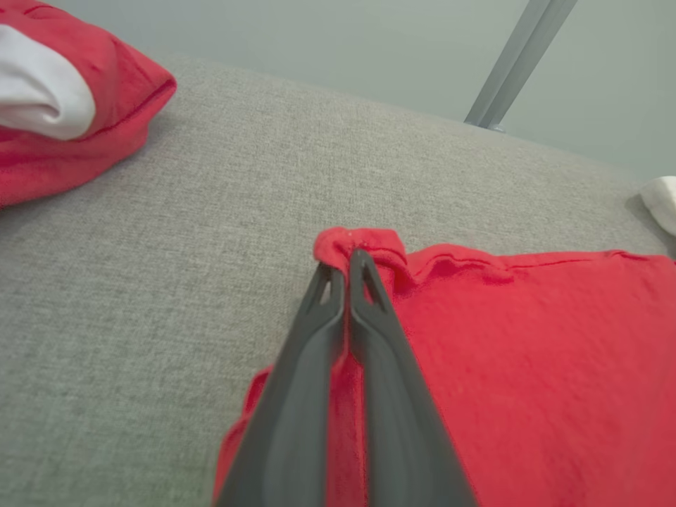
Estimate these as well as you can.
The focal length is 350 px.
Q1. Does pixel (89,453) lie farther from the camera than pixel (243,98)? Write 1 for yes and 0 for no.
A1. 0

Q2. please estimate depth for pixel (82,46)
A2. 109 mm

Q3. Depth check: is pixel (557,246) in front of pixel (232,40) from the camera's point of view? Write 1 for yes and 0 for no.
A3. 1

